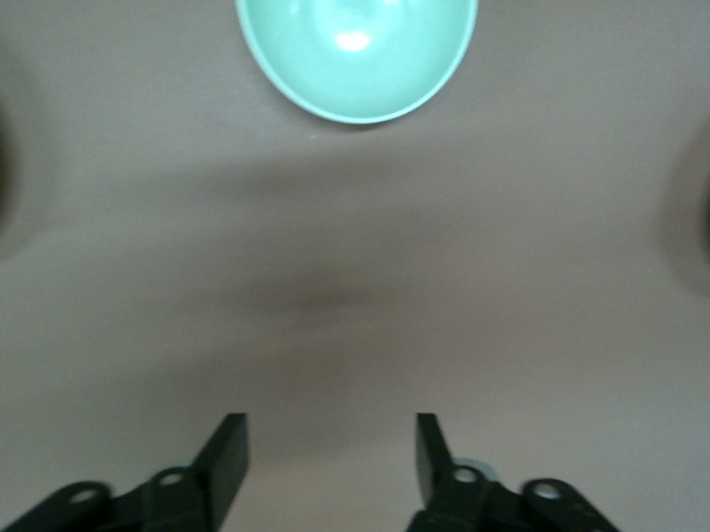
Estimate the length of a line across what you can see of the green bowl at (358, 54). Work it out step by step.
True span ≈ 11.9 cm
Edges: (256, 62), (459, 62)
Apparent span = 459 - 256 = 203 px
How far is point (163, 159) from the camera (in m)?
0.303
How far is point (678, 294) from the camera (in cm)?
39.8
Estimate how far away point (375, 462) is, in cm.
41.6
